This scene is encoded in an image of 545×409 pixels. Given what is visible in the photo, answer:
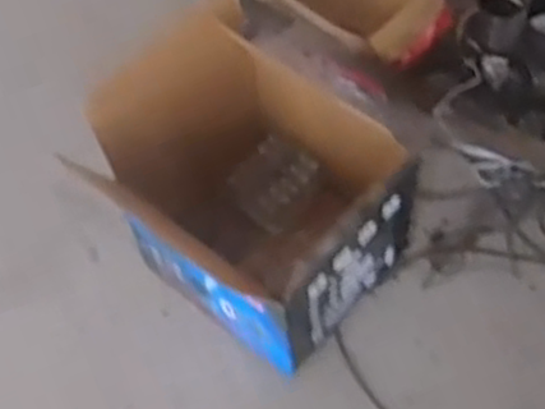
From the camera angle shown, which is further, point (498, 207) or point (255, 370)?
point (498, 207)

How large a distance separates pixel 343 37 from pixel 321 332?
570 mm

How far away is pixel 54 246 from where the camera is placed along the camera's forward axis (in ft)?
5.753

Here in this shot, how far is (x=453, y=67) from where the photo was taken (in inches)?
72.32

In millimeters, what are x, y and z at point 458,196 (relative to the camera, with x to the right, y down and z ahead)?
(366, -16, 1732)

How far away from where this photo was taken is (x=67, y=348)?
1641 mm

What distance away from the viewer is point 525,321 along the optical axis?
156.1 centimetres

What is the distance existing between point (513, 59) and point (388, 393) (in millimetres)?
759

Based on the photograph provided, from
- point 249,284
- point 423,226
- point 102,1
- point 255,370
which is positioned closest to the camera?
point 249,284

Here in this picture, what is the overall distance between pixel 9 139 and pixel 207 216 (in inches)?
20.36

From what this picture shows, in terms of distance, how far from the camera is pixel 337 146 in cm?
147.0

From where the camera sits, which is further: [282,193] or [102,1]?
[102,1]

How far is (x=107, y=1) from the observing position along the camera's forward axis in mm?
2840

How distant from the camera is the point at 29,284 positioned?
67.42 inches

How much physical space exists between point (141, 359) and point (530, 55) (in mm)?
995

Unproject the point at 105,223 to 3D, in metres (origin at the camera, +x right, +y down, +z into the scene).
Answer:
(-0.326, 0.036, 1.738)

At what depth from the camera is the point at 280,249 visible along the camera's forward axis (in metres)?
1.547

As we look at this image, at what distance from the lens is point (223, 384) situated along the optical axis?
155.1 centimetres

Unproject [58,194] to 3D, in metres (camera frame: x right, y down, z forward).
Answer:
(-0.432, -0.019, 1.801)

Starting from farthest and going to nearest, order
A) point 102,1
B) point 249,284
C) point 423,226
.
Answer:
point 102,1 > point 423,226 > point 249,284

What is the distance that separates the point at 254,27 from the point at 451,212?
0.579 metres

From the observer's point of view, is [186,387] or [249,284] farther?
[186,387]

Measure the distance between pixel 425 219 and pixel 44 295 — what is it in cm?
74.8
